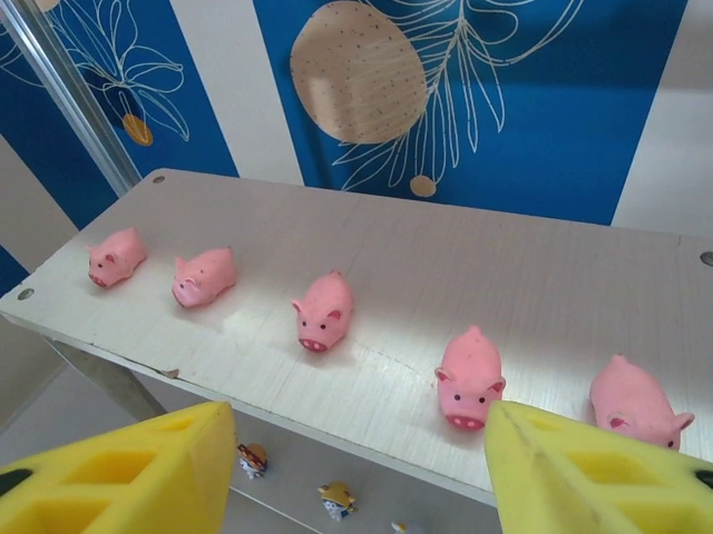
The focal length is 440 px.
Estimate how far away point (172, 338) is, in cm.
28.9
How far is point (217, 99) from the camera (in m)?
0.620
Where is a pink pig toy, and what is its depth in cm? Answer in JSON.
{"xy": [630, 401], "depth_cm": 18.8}
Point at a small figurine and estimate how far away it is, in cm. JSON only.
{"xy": [115, 260], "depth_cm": 32.2}
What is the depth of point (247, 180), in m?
0.412
